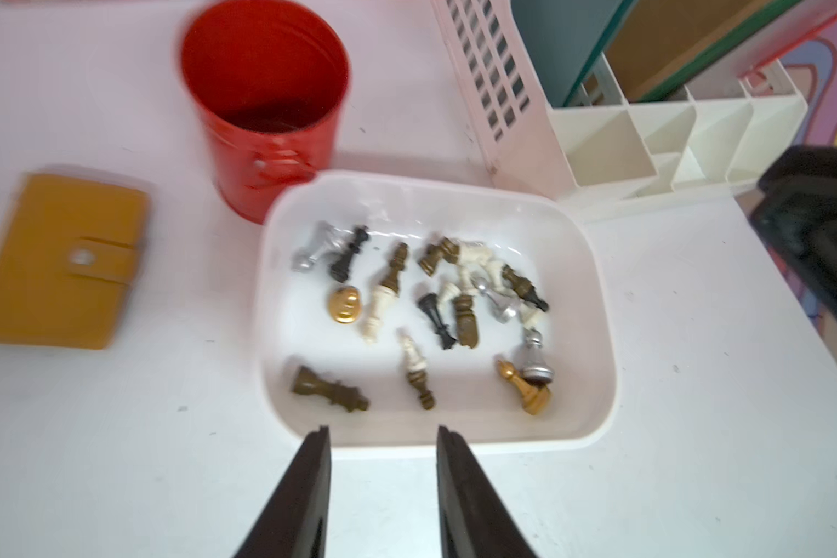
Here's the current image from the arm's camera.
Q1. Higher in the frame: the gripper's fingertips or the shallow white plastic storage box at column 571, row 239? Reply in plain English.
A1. In the frame, the shallow white plastic storage box at column 571, row 239 appears higher than the gripper's fingertips.

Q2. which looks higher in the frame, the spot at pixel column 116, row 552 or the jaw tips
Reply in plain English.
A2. The jaw tips are higher in the frame.

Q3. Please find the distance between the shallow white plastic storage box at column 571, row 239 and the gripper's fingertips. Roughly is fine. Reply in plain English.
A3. Approximately 255 mm.

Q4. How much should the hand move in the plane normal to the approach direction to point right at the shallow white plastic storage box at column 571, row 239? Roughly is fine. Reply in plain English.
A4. It's 153 mm right and 40 mm down in the gripper's frame.

